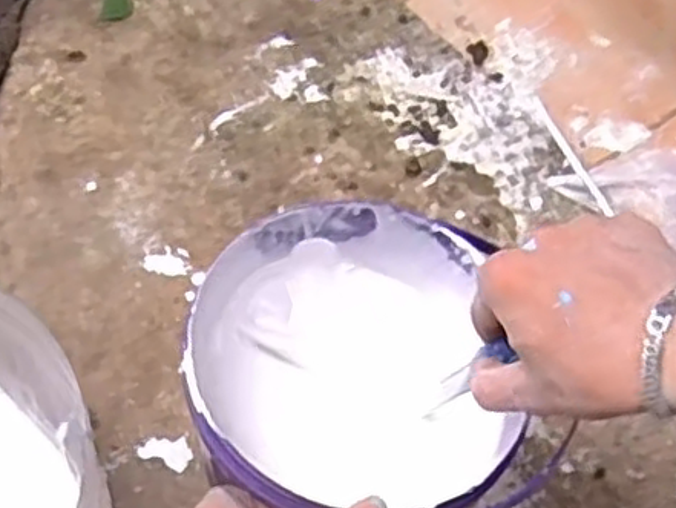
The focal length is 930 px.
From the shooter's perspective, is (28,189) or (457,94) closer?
(28,189)

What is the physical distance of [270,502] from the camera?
18.04 inches

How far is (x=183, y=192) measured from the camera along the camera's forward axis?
0.758 meters

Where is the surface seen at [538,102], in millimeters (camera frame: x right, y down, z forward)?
(179, -136, 852)

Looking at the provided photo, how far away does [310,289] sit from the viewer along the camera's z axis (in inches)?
23.16

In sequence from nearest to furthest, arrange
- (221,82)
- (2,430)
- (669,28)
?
(2,430), (221,82), (669,28)

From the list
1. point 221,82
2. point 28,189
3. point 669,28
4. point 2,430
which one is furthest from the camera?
point 669,28

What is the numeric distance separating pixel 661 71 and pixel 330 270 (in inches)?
18.25

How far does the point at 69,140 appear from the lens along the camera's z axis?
0.767 m

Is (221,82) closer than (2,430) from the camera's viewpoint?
No

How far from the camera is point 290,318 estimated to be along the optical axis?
0.581 metres

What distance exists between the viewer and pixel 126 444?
2.109 feet

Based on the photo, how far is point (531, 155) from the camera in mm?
807

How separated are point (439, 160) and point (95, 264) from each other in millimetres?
300

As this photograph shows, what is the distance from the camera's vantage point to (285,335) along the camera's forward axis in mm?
572

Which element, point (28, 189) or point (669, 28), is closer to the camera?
point (28, 189)

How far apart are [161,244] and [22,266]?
10.9 cm

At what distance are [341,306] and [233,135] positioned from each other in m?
0.263

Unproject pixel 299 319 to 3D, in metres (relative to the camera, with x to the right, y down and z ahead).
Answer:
(-0.024, 0.041, 0.581)

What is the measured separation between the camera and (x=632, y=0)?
946mm

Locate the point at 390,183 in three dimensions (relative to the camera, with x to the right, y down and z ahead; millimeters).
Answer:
(42, -58, 771)

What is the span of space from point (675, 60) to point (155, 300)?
0.541 metres

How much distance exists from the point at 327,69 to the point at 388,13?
0.103m
